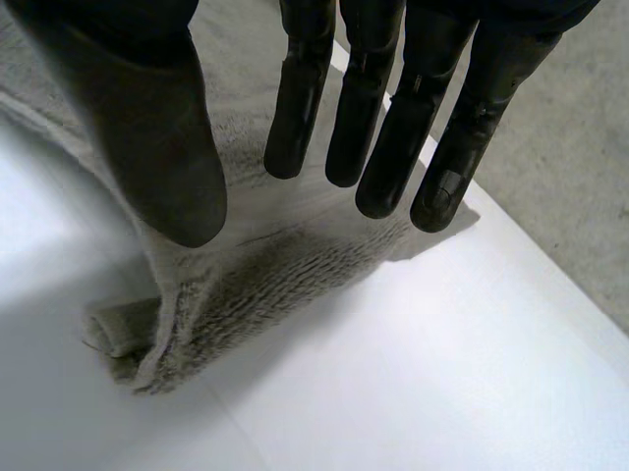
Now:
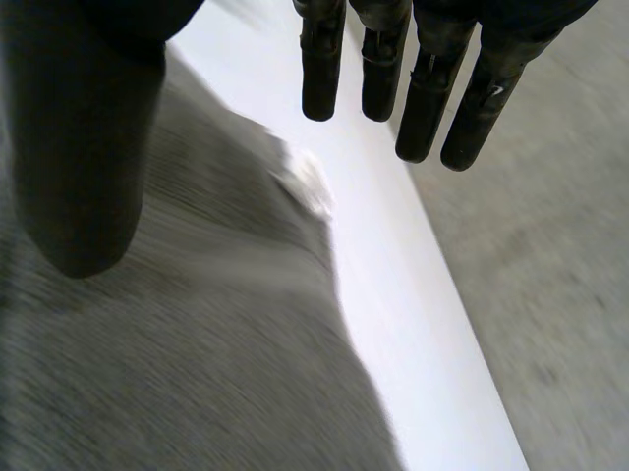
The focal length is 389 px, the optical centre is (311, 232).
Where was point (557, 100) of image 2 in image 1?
out of view
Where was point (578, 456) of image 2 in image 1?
[542, 180]
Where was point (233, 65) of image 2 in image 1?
out of view
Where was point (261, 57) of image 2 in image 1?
out of view
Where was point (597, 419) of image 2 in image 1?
[545, 138]
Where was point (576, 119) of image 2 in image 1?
out of view
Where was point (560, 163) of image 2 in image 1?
out of view
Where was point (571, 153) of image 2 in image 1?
out of view
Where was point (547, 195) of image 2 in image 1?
out of view
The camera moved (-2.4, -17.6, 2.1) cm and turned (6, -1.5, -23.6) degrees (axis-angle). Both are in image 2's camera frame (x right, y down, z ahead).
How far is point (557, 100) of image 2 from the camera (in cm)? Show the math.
In image 1: out of view, so can't triangulate
Estimated depth ≈ 54.0 cm
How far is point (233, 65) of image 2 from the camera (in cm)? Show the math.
In image 1: out of view, so can't triangulate
Estimated depth ≈ 37.2 cm
